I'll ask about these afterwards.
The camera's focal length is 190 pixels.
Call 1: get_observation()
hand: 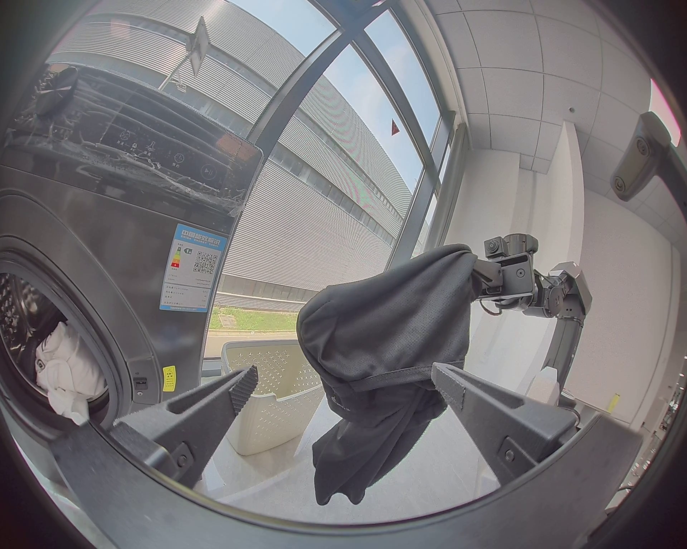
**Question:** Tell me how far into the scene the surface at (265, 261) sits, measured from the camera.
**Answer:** Roughly 78.5 cm.

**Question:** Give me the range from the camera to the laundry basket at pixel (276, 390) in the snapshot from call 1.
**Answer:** Roughly 73.1 cm.

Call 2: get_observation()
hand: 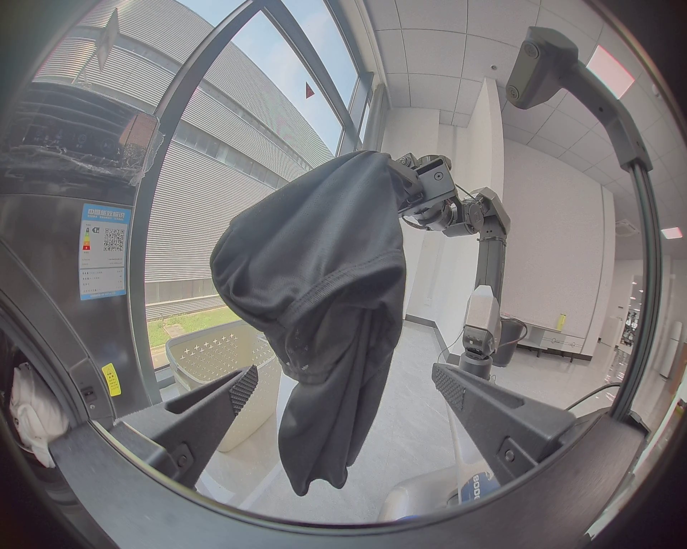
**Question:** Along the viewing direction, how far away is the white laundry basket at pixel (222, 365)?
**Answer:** Roughly 62.6 cm.

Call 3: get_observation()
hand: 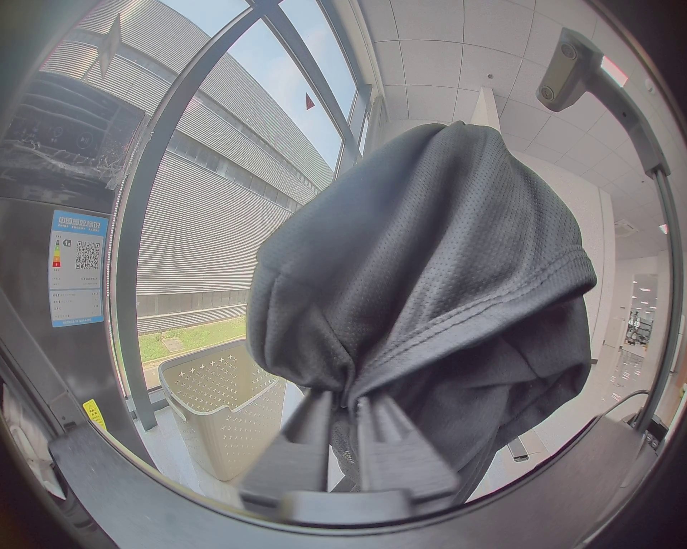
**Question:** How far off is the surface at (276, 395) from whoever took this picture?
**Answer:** Roughly 53.4 cm.

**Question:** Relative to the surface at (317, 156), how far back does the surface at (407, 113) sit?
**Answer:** Roughly 58.4 cm.

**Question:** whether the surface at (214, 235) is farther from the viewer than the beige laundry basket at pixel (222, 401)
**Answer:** Yes.

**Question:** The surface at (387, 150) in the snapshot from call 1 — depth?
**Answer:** Roughly 104.2 cm.

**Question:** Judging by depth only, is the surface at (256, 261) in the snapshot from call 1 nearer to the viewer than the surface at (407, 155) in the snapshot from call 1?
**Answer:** Yes.

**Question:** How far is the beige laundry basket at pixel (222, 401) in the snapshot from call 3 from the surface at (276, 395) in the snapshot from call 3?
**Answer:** Roughly 25.7 cm.

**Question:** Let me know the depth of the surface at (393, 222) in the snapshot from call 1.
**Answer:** Roughly 138.8 cm.

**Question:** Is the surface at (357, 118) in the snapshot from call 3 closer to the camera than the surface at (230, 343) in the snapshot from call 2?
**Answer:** No.

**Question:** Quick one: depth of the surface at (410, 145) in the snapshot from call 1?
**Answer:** Roughly 116.6 cm.

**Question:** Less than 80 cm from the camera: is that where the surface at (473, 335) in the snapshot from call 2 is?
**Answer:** Yes.

